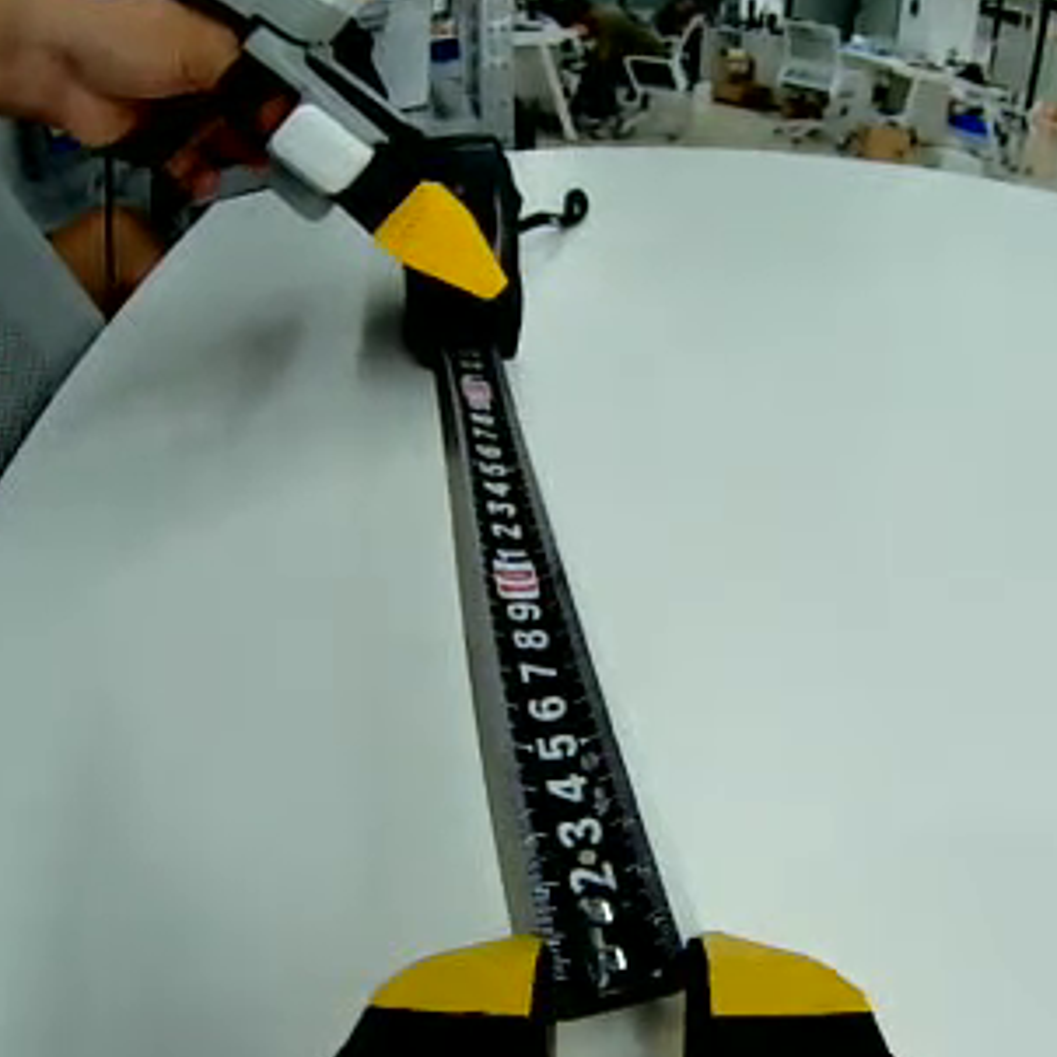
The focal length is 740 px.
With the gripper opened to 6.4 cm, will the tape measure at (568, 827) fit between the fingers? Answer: yes
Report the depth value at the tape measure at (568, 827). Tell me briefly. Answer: The distance between the lens and the tape measure at (568, 827) is 12.8 cm.
